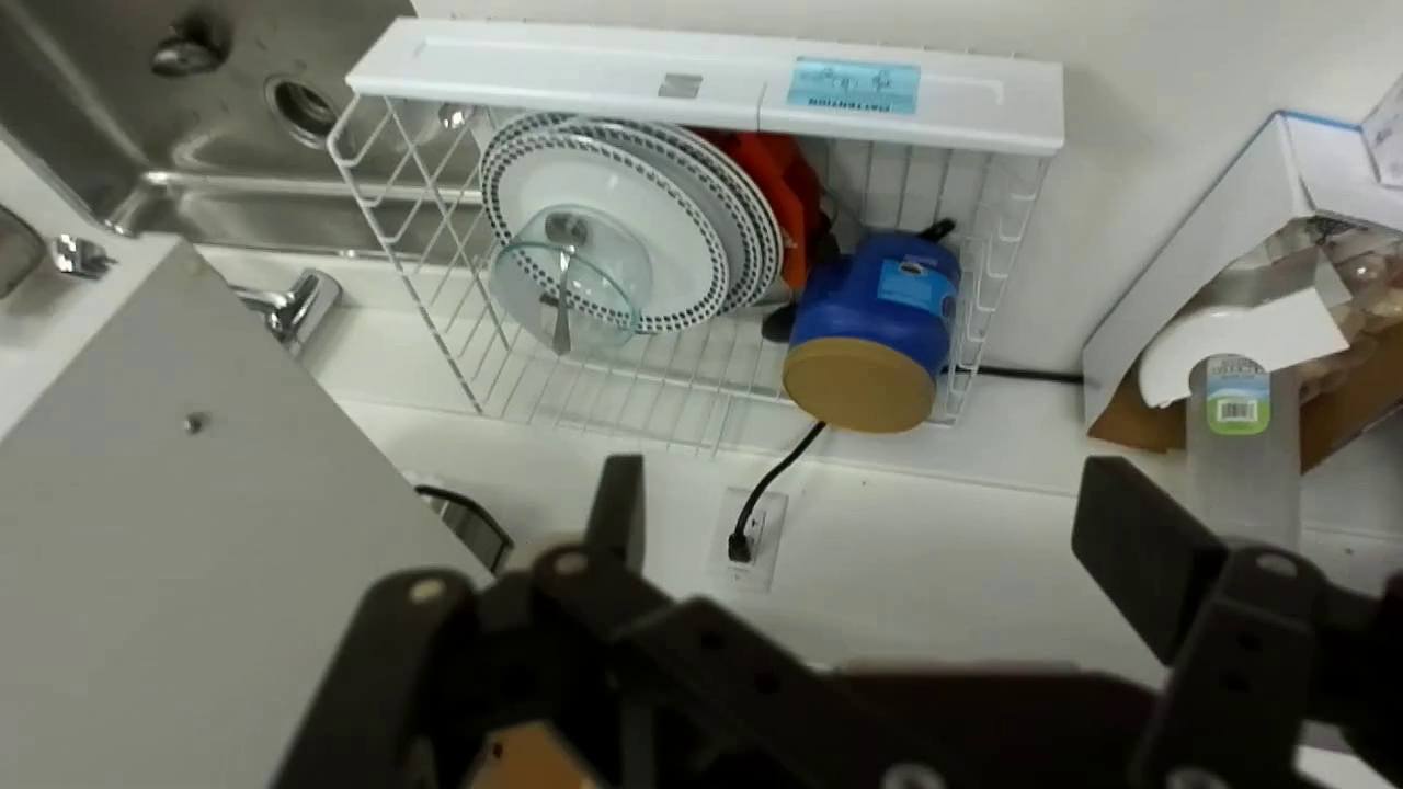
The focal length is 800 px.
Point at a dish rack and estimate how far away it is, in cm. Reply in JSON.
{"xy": [703, 81], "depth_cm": 62.7}
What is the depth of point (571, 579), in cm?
11.2
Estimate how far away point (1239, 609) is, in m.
0.098
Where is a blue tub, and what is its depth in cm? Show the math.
Position in the image: (876, 317)
Endpoints: (853, 430), (889, 231)
Apparent span = √((889 - 853)² + (430 - 231)²) = 202 px
Physical span ≈ 20.5 cm
Distance = focal length · physical span / apparent span = 800 · 20.5 / 202 = 81.2 cm
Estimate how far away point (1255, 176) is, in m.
0.646
